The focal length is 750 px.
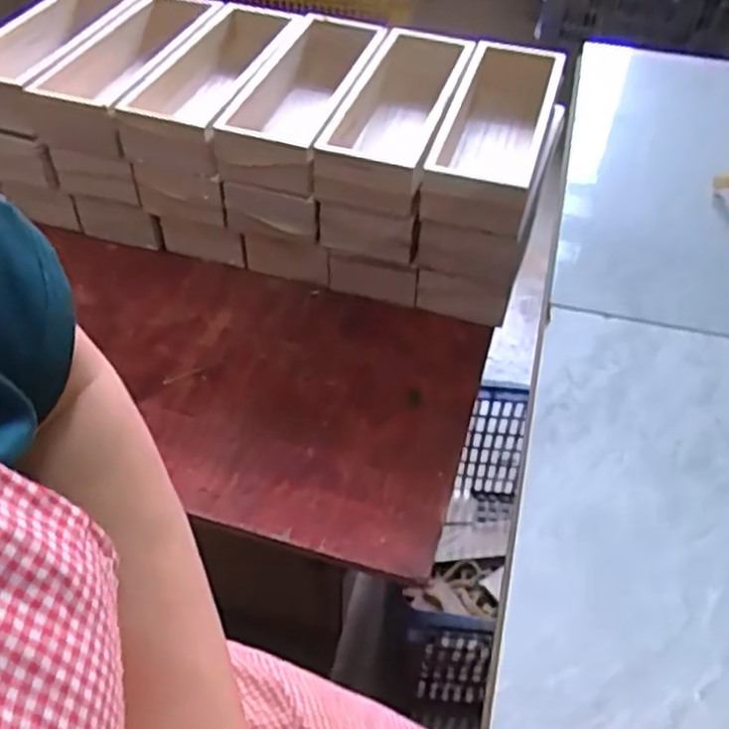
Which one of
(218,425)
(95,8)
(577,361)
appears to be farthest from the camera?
(95,8)

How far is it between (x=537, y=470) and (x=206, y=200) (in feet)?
1.772

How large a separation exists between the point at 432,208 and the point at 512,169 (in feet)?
0.399

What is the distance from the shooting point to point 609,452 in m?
0.425

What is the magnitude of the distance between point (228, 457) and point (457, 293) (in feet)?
0.985

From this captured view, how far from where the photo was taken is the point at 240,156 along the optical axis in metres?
0.757

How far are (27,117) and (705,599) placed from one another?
2.635 feet

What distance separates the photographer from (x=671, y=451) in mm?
423

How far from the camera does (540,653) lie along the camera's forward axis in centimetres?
34.7

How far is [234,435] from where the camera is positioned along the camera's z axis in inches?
28.77

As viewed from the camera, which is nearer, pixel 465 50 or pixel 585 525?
pixel 585 525

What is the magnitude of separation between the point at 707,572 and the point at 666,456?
0.071 meters

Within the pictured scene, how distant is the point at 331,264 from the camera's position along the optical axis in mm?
839

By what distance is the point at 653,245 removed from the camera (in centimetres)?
57.3

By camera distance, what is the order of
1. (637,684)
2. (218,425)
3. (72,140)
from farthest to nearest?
1. (72,140)
2. (218,425)
3. (637,684)

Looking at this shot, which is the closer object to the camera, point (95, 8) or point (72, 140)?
point (72, 140)

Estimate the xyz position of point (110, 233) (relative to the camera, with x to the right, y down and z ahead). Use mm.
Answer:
(-312, -161, 917)

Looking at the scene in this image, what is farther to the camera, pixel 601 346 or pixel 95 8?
pixel 95 8

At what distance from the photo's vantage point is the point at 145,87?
91.1cm

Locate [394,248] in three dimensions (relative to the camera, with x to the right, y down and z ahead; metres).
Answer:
(0.032, -0.123, 0.793)

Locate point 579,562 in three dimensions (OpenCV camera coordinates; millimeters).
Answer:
(108, 100, 376)

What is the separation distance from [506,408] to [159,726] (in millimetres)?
834

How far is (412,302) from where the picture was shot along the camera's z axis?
0.838 metres
